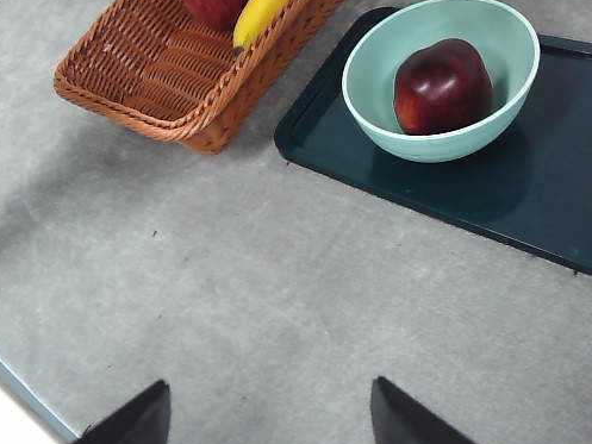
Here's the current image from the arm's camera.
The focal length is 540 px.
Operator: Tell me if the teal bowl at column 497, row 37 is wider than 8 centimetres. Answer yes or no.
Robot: Yes
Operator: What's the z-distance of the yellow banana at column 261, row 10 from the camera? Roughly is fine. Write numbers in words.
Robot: Forty-four centimetres
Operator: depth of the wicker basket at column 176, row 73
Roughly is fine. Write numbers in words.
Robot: Fifty-one centimetres
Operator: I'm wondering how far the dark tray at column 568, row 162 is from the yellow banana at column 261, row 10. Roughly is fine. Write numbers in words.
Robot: Twenty-seven centimetres
